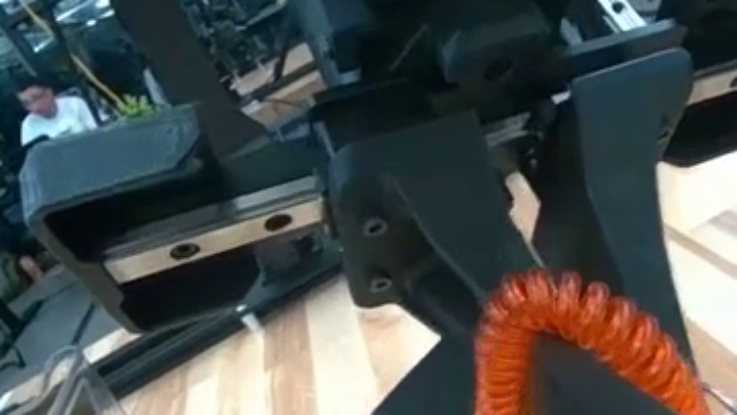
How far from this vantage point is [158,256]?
14.2cm

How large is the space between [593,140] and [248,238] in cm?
7.6

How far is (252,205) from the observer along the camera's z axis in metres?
0.141

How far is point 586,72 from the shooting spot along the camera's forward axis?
0.469 feet

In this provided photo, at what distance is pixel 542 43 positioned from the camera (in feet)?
0.431

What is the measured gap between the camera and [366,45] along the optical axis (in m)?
0.139

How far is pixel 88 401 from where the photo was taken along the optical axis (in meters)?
0.438

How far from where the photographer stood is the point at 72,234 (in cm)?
13.4

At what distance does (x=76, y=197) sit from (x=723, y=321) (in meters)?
0.315

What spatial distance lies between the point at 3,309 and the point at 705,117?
4.307 m

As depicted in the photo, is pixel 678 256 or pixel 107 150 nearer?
pixel 107 150

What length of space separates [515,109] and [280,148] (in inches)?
2.02

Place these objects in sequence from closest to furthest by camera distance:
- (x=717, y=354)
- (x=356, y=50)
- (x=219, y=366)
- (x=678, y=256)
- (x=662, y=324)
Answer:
(x=662, y=324) → (x=356, y=50) → (x=717, y=354) → (x=678, y=256) → (x=219, y=366)

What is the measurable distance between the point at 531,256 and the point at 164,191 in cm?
7.5

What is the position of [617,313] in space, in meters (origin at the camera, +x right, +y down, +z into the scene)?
(0.039, 0.016, 0.098)

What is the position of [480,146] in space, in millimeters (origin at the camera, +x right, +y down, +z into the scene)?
(22, -12, 130)

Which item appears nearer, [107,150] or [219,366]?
[107,150]

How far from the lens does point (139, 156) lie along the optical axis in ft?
0.434

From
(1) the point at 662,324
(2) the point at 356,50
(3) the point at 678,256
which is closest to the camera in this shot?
(1) the point at 662,324

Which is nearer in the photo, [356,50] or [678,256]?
[356,50]

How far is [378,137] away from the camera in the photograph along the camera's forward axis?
130mm

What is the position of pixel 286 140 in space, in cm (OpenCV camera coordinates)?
(-1.6, -1.4, 14.2)

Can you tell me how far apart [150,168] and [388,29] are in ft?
0.177
